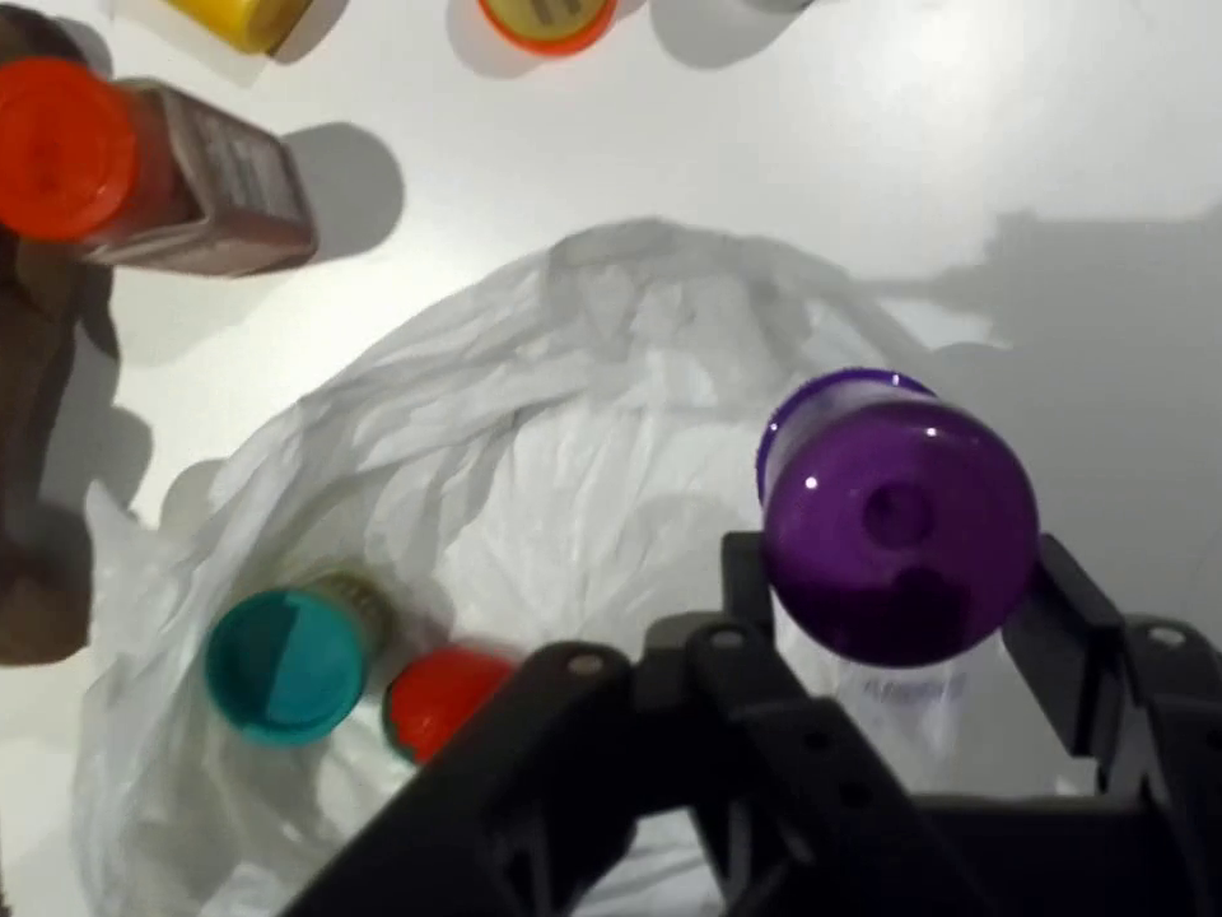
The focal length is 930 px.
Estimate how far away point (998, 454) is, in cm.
14.5
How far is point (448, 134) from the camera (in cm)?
33.5
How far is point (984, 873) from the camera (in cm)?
8.6
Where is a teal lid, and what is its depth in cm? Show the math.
Position in the image: (285, 660)
Opposite edges: (231, 610), (342, 721)
Apparent span = sqrt((342 - 231)^2 + (721 - 610)^2) = 157 px
Physical span: about 5.0 cm
Depth = focal length * physical span / apparent span = 930 * 5.0 / 157 = 29.6 cm
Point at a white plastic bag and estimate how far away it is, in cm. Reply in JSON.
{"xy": [517, 460], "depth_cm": 34.9}
